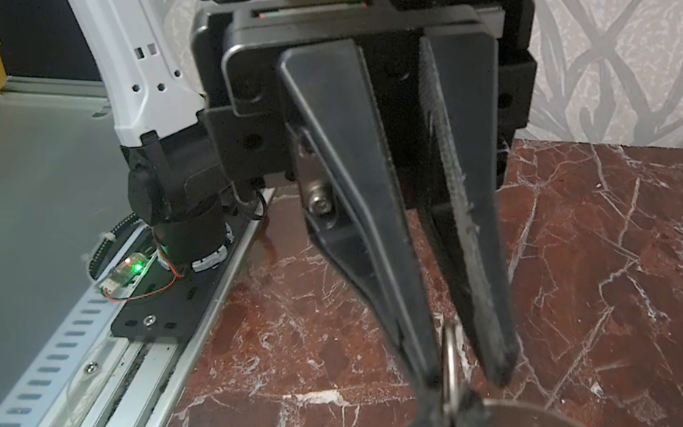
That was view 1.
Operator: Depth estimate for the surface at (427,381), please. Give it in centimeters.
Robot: around 10.2 cm
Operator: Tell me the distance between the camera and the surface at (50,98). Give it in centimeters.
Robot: around 84.8 cm
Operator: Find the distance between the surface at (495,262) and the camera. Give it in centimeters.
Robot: around 10.3 cm
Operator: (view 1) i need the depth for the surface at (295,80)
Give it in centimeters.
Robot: around 12.2 cm
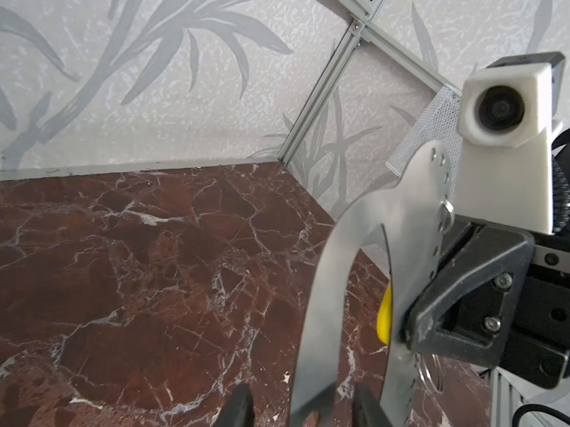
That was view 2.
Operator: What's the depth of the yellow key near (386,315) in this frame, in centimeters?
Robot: around 11.7 cm
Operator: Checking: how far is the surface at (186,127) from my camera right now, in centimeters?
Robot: around 60.9 cm
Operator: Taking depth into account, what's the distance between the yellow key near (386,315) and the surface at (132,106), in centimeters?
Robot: around 51.9 cm
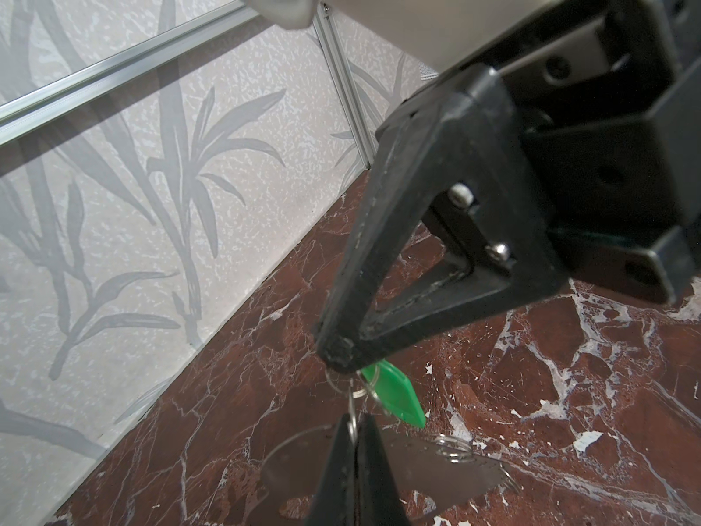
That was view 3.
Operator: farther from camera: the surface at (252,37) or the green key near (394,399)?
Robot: the surface at (252,37)
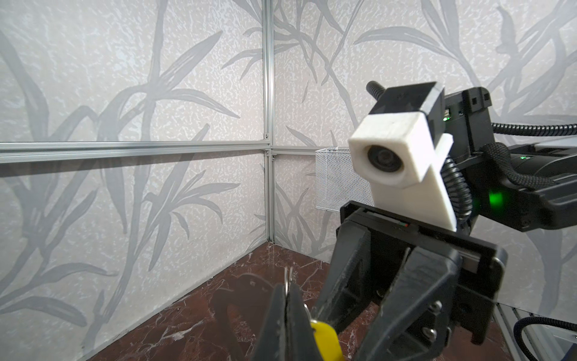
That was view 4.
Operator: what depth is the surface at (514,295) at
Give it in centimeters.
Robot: around 51.7 cm
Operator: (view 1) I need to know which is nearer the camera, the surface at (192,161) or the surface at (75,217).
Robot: the surface at (192,161)
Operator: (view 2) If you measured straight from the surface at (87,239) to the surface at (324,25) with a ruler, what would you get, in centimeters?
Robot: around 60.4 cm
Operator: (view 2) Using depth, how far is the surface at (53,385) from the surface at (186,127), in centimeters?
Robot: around 44.3 cm
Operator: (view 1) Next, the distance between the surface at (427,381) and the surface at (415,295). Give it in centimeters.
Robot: around 1.5 cm
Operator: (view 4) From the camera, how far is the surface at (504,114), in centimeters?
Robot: around 48.4 cm
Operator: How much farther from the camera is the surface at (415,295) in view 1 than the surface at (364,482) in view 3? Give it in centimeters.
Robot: 3.8 cm
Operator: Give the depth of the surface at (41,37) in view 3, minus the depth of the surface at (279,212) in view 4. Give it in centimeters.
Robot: -51.3 cm
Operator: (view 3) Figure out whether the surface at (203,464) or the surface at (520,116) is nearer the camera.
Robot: the surface at (520,116)
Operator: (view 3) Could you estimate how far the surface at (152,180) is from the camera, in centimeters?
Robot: around 49.5 cm
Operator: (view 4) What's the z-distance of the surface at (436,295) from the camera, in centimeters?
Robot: around 10.4 cm
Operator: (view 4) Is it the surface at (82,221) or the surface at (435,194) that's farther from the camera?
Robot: the surface at (82,221)
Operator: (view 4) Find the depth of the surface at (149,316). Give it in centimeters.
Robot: around 50.9 cm
